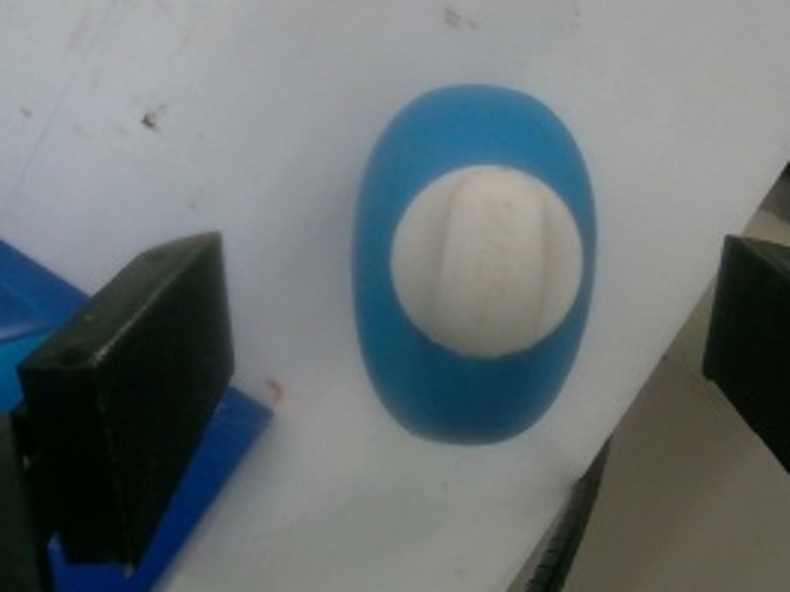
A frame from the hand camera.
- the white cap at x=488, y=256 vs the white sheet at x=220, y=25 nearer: The white cap.
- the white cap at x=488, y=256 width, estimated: 32 mm.
